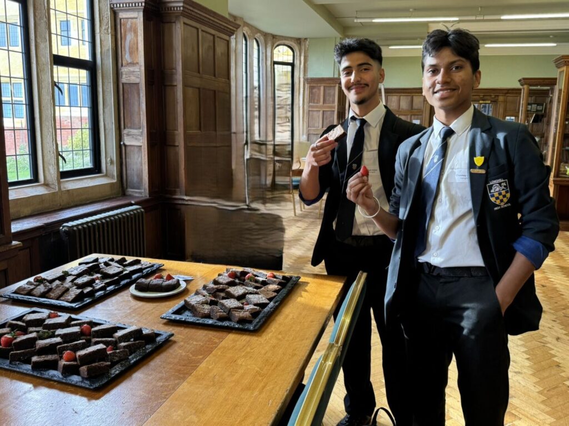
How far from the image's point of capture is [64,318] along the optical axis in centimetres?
164

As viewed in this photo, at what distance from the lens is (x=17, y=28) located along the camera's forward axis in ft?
12.8

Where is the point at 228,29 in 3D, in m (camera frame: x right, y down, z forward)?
(-0.69, -2.26, 5.90)

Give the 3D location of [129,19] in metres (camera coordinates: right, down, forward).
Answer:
(-1.53, -1.91, 4.73)

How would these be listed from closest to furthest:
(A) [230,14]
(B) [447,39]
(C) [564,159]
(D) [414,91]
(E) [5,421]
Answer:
(E) [5,421], (B) [447,39], (C) [564,159], (A) [230,14], (D) [414,91]

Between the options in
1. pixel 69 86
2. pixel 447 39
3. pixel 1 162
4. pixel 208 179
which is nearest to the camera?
pixel 447 39

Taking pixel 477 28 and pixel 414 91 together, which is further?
pixel 414 91

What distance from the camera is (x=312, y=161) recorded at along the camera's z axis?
2.12 meters

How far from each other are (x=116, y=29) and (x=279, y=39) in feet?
26.8

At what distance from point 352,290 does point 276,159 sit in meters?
2.60

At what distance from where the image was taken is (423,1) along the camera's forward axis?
398 inches

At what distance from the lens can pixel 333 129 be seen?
2221mm

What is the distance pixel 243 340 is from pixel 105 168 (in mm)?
3908

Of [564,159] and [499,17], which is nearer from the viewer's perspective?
[564,159]

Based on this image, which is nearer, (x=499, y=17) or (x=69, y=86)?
(x=69, y=86)

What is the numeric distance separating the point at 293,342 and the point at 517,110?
14.4 m

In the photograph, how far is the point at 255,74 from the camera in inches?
456

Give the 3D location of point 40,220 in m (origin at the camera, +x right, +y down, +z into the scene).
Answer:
(-1.91, 0.06, 3.75)

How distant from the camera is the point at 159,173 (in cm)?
519

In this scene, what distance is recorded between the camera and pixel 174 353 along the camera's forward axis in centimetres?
150

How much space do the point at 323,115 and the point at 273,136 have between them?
8.98 m

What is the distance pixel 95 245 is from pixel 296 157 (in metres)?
7.23

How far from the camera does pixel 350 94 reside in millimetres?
2178
